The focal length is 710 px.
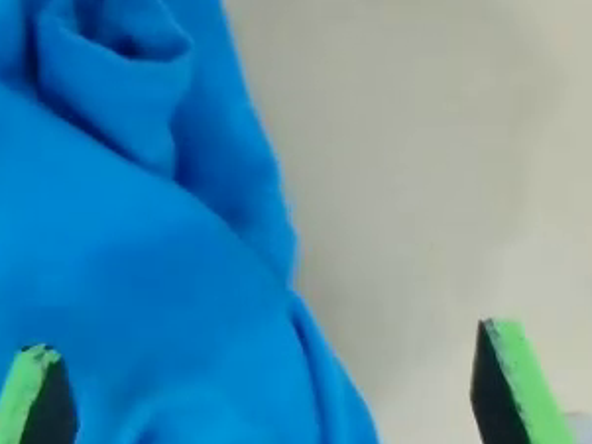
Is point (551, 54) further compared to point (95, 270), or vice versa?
point (551, 54)

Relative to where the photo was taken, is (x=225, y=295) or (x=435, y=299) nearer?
(x=225, y=295)

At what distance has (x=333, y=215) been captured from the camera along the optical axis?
0.671 feet

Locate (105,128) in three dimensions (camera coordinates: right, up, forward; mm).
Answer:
(-41, 20, 149)

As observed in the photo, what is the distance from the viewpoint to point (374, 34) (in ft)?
0.626

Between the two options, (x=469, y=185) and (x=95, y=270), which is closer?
(x=95, y=270)

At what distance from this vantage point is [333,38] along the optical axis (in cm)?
19.0

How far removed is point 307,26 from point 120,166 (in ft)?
0.234

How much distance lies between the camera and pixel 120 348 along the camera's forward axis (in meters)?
0.153

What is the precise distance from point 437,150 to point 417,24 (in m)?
0.036

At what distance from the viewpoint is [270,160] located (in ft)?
0.604

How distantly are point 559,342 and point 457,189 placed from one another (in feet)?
0.213

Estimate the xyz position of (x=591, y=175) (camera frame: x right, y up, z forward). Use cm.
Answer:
(9.0, 1.3, 20.5)

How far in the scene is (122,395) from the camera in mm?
153

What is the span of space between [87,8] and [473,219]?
0.123m

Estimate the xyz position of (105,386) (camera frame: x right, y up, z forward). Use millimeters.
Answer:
(-42, -37, 152)

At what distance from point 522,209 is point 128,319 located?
120 millimetres

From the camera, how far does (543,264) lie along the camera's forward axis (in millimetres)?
212

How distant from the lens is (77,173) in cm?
14.5

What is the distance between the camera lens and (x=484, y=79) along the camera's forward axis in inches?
7.71

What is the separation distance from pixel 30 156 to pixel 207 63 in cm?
5.4
